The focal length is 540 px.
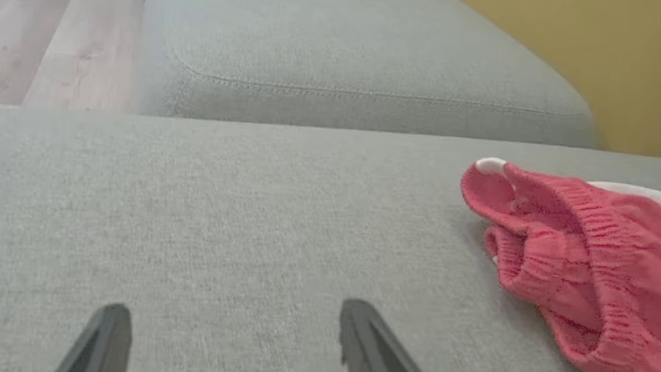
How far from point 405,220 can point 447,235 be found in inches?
0.93

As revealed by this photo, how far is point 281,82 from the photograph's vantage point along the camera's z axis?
61.4 centimetres

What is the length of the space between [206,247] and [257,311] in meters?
0.048

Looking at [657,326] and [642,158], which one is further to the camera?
[642,158]

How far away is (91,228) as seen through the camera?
0.249 m

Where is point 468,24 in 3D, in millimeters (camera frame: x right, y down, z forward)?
(197, -233, 887)

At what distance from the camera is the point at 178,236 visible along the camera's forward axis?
0.850 feet

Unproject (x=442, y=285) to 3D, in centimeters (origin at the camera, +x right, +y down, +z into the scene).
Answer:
(5.3, 4.8, 27.1)

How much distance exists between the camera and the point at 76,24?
162.7 cm

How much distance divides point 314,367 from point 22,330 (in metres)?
0.116

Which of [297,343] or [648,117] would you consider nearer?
[297,343]

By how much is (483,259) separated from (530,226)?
41 millimetres

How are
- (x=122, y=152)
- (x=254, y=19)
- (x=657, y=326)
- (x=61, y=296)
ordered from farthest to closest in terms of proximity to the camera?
(x=254, y=19) → (x=122, y=152) → (x=657, y=326) → (x=61, y=296)

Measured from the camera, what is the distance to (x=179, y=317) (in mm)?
213

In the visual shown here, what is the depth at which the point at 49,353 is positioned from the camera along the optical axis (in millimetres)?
182

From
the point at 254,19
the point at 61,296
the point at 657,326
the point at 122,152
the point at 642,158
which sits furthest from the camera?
the point at 254,19

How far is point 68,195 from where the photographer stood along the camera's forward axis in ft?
0.883

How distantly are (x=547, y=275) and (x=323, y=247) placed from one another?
100 mm

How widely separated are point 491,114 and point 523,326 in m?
0.464

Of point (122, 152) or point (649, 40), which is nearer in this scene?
point (122, 152)

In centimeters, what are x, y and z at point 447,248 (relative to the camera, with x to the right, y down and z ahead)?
(6.1, 3.4, 29.9)

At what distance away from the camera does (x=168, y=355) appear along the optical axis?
0.641 ft

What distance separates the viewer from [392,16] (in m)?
0.804
